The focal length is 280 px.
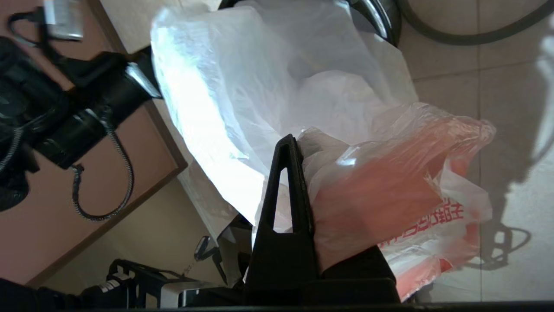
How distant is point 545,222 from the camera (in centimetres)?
57.9

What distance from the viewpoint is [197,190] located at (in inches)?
45.17

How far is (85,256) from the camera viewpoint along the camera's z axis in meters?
0.810

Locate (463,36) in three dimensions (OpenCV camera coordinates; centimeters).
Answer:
(32.6, -20.5, 48.0)

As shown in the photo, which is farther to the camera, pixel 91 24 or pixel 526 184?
pixel 91 24

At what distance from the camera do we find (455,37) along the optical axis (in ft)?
1.591

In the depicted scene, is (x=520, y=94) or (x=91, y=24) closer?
(x=520, y=94)

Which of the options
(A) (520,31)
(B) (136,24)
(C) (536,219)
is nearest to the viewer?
(A) (520,31)

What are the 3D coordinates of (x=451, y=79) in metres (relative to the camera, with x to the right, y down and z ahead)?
(0.333, -0.141, 0.523)

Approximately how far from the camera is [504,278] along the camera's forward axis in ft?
2.266

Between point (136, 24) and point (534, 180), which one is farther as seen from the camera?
point (136, 24)

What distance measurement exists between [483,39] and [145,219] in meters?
1.049

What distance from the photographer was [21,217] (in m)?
0.690

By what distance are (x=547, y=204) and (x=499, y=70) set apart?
30.6 cm

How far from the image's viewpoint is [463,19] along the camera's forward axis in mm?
467

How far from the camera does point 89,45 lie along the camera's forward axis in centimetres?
83.2

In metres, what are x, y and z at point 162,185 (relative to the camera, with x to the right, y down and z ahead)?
(-0.407, 0.108, 1.010)

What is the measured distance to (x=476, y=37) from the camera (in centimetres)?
47.4

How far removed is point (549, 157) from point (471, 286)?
0.423 metres

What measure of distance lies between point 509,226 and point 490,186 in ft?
0.372

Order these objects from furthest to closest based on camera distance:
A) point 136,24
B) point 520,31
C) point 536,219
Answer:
1. point 136,24
2. point 536,219
3. point 520,31

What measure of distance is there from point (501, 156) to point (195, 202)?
1035 millimetres

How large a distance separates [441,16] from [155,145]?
90.8cm
